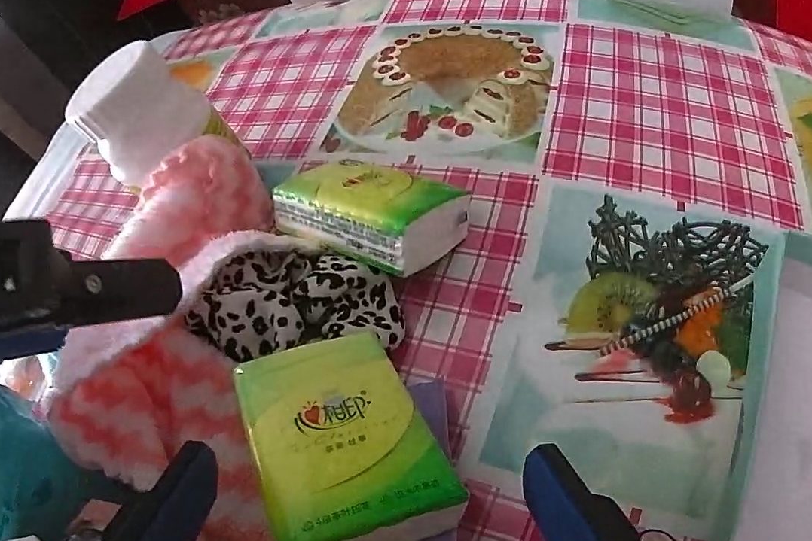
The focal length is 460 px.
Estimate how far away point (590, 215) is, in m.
0.164
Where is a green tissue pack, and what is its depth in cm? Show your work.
Position in the image: (343, 445)
Endpoints: (258, 477), (426, 421)
Size in the image = √((426 − 258)² + (477 − 421)²) = 177 px
True size ≈ 4.5 cm
Depth = focal length × true size ÷ size in the image = 460 × 4.5 ÷ 177 = 11.7 cm
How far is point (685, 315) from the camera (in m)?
0.135
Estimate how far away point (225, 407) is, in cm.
14.5
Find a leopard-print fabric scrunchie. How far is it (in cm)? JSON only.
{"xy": [298, 302], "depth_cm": 15.7}
